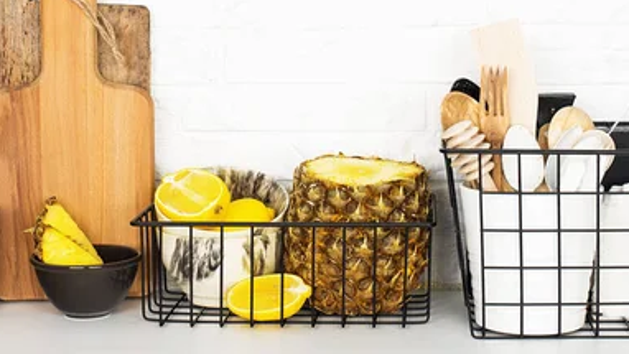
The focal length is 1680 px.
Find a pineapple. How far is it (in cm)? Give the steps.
Pixel: (356, 254)
Opposite edges: (356, 313), (359, 158)
Apparent size = sqrt((359 - 356)^2 + (313 - 158)^2) = 155 px
Actual size: about 14.3 cm
Depth = focal length * actual size / apparent size = 1680 * 14.3 / 155 = 155.0 cm
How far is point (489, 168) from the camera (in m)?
1.539
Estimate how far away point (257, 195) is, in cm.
166.7
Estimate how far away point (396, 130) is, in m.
1.694
